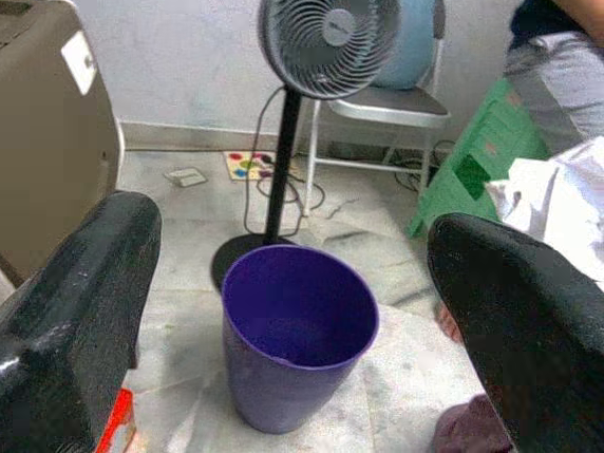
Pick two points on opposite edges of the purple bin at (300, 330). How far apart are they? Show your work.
Real size ≈ 32.8 cm
Edges: (298, 247), (303, 423)
Size in the image = √((303 - 298)² + (423 - 247)²) = 176 px
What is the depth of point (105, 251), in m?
0.07
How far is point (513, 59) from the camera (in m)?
0.98
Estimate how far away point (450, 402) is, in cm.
94.2
